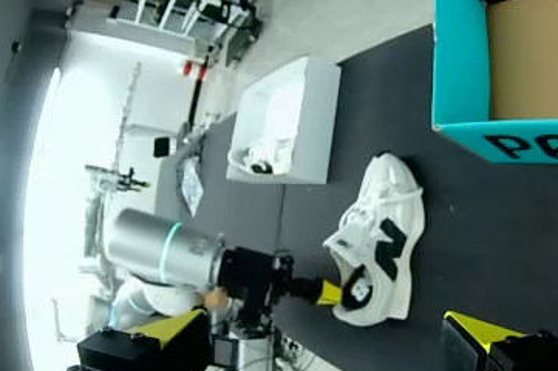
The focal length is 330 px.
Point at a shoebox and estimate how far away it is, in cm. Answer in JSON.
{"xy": [546, 57], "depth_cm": 36.1}
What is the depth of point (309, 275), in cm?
74.8
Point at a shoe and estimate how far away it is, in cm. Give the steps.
Pixel: (381, 228)
Edge pixels: (357, 325), (389, 154)
Size in the image = sqrt((389 - 357)^2 + (325 - 154)^2) = 174 px
Physical size: about 28.6 cm
Depth = focal length * physical size / size in the image = 330 * 28.6 / 174 = 54.2 cm
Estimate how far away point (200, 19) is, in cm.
465.9
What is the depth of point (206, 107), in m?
4.681
